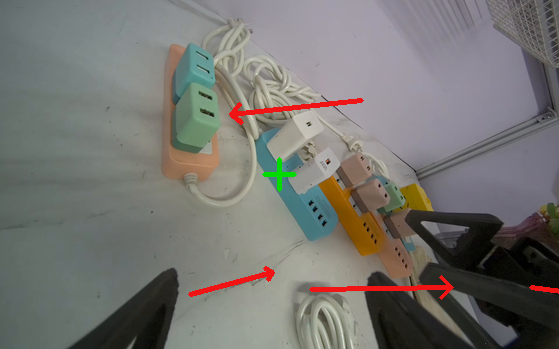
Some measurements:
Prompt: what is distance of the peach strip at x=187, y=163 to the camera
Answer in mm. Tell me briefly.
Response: 186 mm or so.

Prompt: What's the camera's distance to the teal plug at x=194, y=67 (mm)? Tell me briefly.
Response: That's 178 mm.

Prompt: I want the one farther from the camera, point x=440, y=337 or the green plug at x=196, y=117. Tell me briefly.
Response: The green plug at x=196, y=117 is further away.

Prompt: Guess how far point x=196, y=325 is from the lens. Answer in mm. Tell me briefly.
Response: 163 mm or so.

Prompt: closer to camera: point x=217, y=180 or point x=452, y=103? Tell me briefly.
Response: point x=217, y=180

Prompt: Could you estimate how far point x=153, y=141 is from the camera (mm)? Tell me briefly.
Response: 206 mm.

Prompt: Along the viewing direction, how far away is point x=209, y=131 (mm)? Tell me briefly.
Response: 171 mm from the camera.

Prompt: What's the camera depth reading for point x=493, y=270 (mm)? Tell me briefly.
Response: It's about 193 mm away.

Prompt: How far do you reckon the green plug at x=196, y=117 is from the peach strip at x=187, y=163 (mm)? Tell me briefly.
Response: That's roughly 49 mm.

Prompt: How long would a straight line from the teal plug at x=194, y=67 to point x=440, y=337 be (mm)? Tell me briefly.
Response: Estimated: 219 mm.

